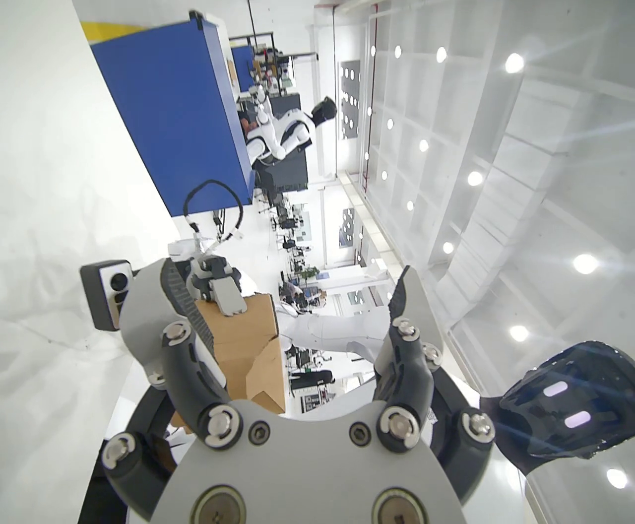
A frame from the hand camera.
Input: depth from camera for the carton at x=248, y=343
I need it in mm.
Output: Roughly 170 millimeters from the viewpoint.
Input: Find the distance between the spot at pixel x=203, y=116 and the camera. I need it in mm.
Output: Looks like 795 millimeters.
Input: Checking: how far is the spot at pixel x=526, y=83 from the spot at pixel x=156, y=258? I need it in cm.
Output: That's roughly 505.0 centimeters.
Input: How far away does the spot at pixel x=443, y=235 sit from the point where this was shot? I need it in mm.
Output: 5075 millimeters from the camera.
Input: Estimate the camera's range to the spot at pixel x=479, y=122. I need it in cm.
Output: It's about 373.9 centimeters away.
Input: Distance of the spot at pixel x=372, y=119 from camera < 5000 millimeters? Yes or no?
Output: No
